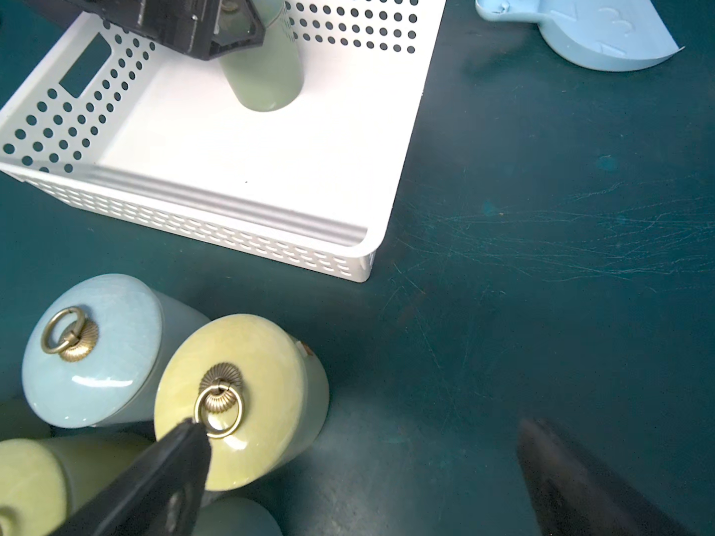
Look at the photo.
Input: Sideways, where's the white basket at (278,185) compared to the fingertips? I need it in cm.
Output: 8.0 left
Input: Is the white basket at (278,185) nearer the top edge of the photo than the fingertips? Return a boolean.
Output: True
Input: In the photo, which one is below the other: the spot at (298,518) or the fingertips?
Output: The spot at (298,518)
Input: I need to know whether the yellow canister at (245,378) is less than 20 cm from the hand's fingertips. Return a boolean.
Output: True
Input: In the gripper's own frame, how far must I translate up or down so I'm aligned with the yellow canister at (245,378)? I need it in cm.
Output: 4.4 down
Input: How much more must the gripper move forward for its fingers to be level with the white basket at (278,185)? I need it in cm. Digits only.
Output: 26.4
